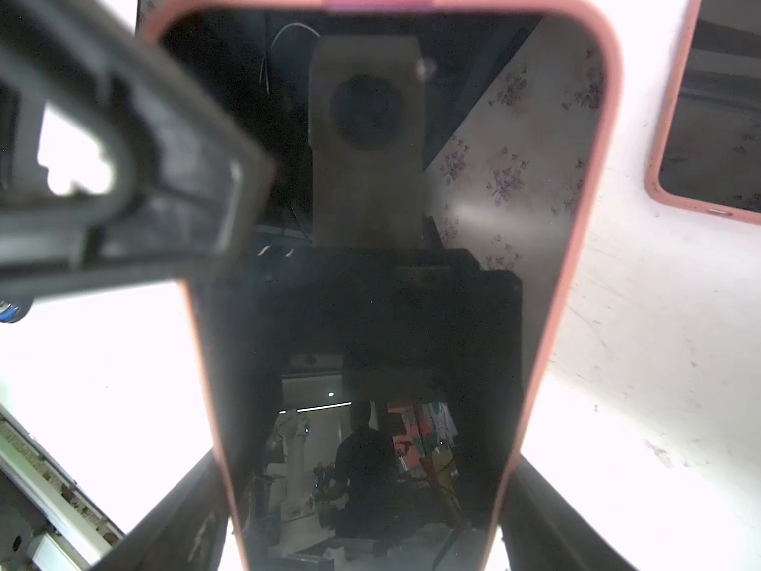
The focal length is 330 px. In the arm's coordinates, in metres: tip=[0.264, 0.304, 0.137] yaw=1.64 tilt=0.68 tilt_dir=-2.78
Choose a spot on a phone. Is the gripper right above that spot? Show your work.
Phone: pixel (737, 162)
Spot straight below the gripper: (401, 392)
Gap right in the image ≈ 0.192 m
Gap up in the image ≈ 0.125 m
Image right, in the arm's axes = (cos(yaw), sin(yaw)) = (cos(1.64), sin(1.64)) = (-0.069, 0.998)
Image up, in the arm's axes = (-sin(yaw), cos(yaw)) = (-0.998, -0.069)
Move = gap right · image right + gap up · image up = 0.192 · (-0.069, 0.998) + 0.125 · (-0.998, -0.069) = (-0.138, 0.183) m
New position = tip + move = (0.264, 0.304) + (-0.138, 0.183) = (0.126, 0.487) m
Distance to move = √((-0.138)² + 0.183²) = 0.229 m
Lined up (within 0.02 m)? 0.229 ≥ 0.02, so no
